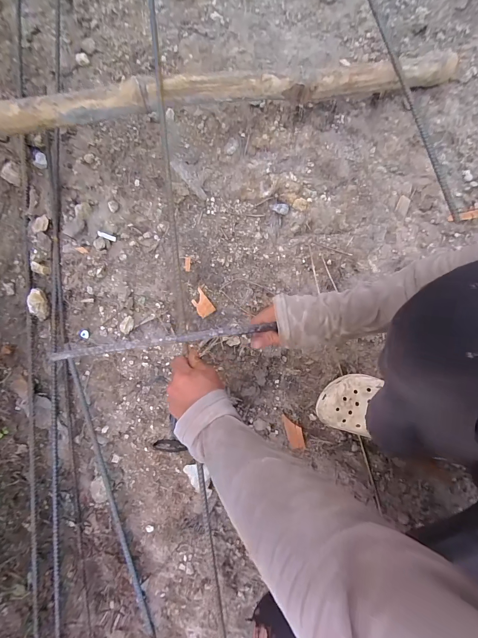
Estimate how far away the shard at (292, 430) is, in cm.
59.1
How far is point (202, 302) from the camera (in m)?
0.59
